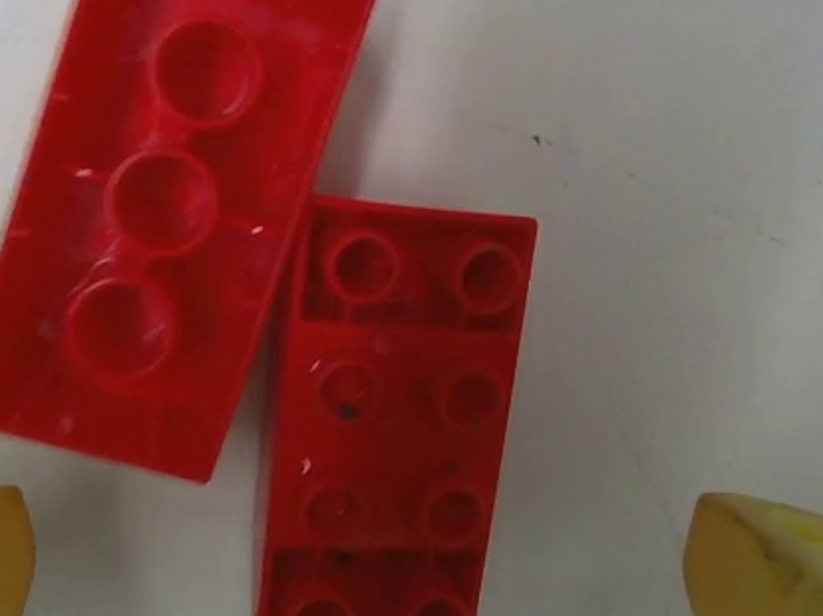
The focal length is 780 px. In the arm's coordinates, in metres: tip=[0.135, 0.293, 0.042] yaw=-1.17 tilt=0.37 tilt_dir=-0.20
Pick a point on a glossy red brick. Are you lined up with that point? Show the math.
Glossy red brick: at (211, 44)
Going straight down, the gripper lands at: (348, 492)
Gap right in the picture ≈ -0.017 m
Gap up in the picture ≈ 0.057 m
Picture right, in the arm's axes = (cos(yaw), sin(yaw)) = (cos(-1.17), sin(-1.17)) = (0.390, -0.921)
Picture up, in the arm's axes = (-sin(yaw), cos(yaw)) = (0.921, 0.390)
Move = gap right × picture right + gap up × picture up = -0.017 × (0.390, -0.921) + 0.057 × (0.921, 0.390) = (0.046, 0.038) m
New position = tip + move = (0.135, 0.293) + (0.046, 0.038) = (0.181, 0.331) m
Length of the move = √(0.046² + 0.038²) = 0.060 m
Lined up (within 0.02 m)? 0.060 ≥ 0.02, so no
